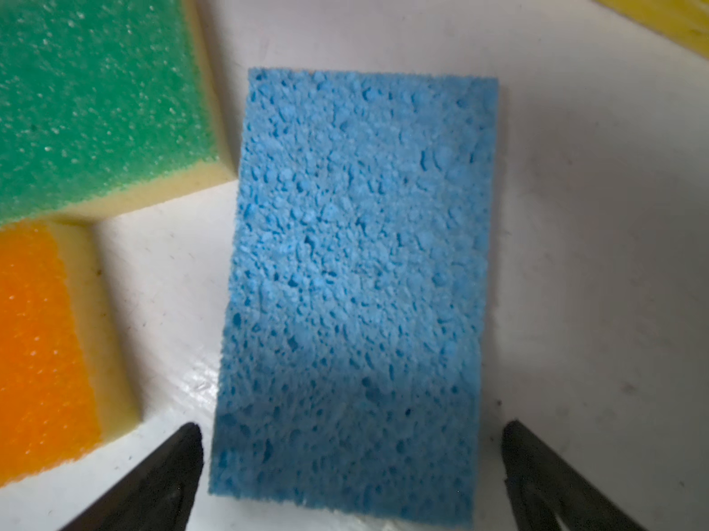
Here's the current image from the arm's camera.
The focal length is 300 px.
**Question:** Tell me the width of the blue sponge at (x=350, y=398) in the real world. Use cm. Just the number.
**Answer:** 7.4

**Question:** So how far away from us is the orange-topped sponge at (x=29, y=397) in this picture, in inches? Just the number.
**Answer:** 3.5

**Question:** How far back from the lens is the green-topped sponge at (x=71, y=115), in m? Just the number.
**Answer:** 0.092

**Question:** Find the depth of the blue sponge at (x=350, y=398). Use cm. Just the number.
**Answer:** 8.8

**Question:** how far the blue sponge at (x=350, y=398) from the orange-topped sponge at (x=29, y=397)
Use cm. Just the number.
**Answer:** 9.4

